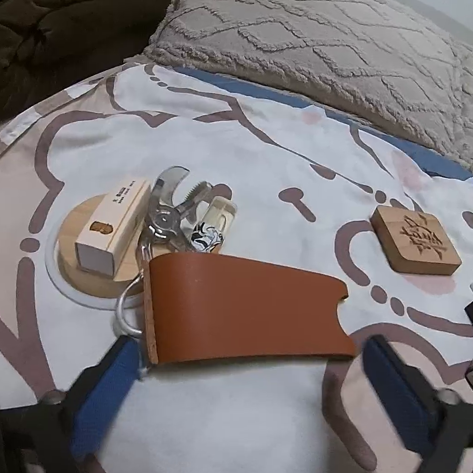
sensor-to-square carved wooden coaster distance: 19.5 cm
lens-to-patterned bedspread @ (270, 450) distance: 9.6 cm
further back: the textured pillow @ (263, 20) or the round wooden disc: the textured pillow
